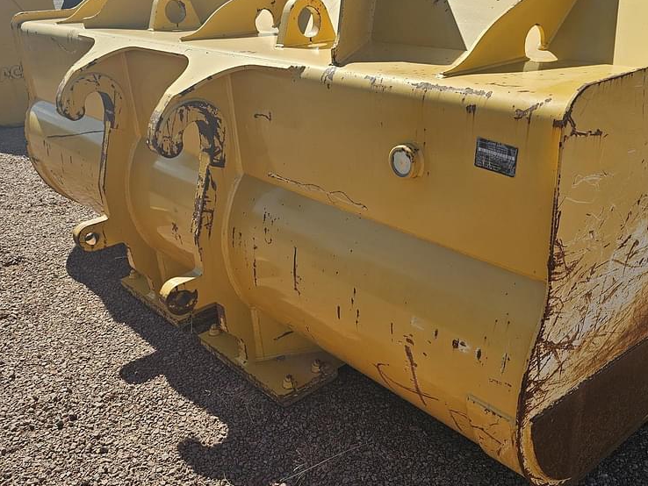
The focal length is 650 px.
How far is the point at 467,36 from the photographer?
204cm

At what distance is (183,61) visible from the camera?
2.49 meters

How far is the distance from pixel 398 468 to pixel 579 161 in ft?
4.13

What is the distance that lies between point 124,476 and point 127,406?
0.41 m

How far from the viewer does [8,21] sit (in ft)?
23.2

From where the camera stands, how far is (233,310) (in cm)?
261

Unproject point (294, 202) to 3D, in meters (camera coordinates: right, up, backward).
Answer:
(-0.10, 0.14, -2.20)

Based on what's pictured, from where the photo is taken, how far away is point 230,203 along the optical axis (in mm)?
2394

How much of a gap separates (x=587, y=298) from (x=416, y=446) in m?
0.94

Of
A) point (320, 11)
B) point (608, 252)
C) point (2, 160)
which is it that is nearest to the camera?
point (608, 252)

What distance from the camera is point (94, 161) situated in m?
3.21

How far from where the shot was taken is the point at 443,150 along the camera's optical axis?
161 cm

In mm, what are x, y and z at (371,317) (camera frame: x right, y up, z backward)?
(144, -222, -1921)

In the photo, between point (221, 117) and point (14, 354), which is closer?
point (221, 117)

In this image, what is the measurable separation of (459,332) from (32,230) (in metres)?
3.66

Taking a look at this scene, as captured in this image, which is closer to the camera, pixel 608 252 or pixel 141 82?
pixel 608 252

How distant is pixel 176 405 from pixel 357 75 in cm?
152

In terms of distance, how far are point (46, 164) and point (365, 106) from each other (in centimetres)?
253

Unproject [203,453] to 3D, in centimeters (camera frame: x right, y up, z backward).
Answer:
(-43, -75, -232)

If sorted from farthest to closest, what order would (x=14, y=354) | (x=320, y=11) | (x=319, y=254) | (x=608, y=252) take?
1. (x=14, y=354)
2. (x=320, y=11)
3. (x=319, y=254)
4. (x=608, y=252)

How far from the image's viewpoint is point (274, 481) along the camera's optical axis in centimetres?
217

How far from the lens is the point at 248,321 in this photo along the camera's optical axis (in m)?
2.69

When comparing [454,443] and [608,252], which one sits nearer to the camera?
[608,252]
